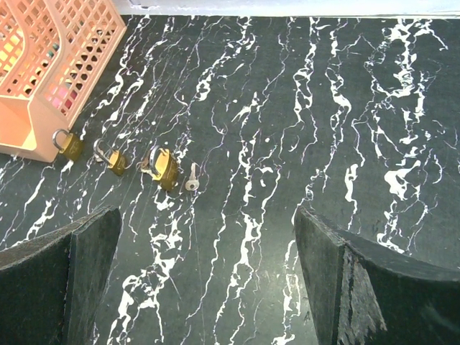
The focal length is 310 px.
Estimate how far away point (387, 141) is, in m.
0.407
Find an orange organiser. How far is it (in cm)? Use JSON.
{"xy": [6, 95], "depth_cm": 48.2}
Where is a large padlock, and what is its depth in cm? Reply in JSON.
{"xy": [72, 146], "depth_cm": 49.4}
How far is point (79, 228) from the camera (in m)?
0.110
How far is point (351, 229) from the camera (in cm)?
36.8
